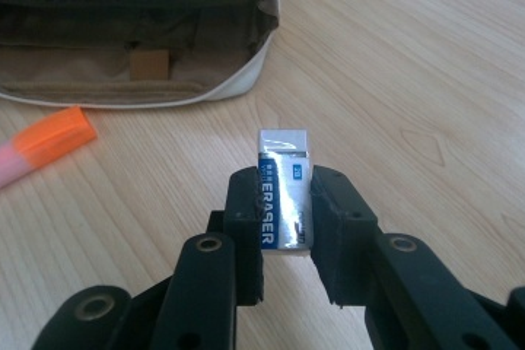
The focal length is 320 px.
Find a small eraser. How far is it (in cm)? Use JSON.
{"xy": [283, 196], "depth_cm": 8.9}
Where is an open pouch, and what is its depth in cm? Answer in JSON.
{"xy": [117, 51], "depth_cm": 21.8}
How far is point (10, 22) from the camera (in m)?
0.23
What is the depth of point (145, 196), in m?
0.18
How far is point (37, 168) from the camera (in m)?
0.19
